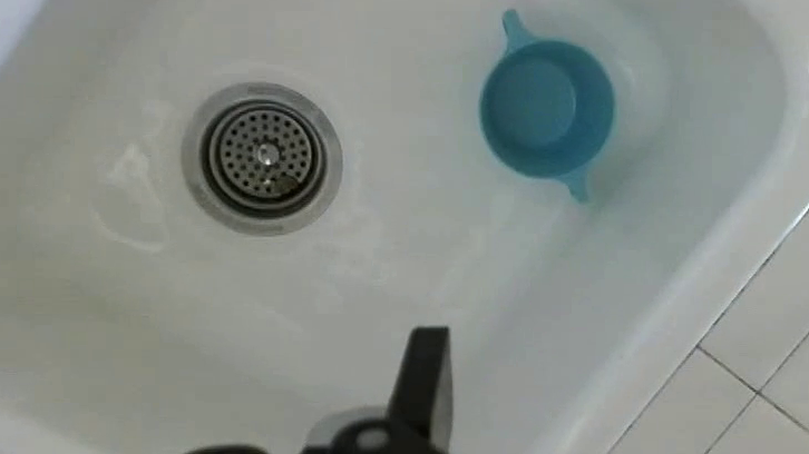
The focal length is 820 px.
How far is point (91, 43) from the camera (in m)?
0.505
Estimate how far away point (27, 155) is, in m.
0.531
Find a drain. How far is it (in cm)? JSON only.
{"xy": [261, 144], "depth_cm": 60.7}
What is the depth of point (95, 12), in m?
0.480
